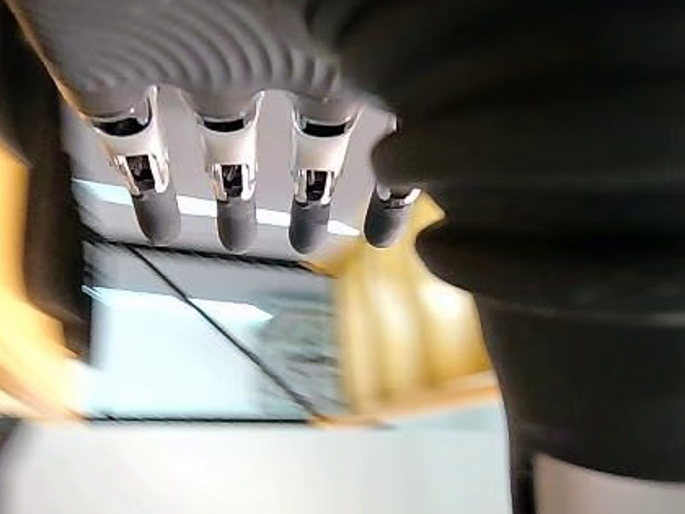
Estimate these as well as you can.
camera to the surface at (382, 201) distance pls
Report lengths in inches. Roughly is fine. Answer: 7
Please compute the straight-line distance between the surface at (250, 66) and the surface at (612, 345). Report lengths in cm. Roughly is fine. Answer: 8
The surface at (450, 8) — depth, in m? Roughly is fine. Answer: 0.07
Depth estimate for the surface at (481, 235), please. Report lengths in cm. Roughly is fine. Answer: 8
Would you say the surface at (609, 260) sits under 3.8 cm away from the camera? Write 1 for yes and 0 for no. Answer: 0
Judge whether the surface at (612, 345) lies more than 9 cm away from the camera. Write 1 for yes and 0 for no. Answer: 0
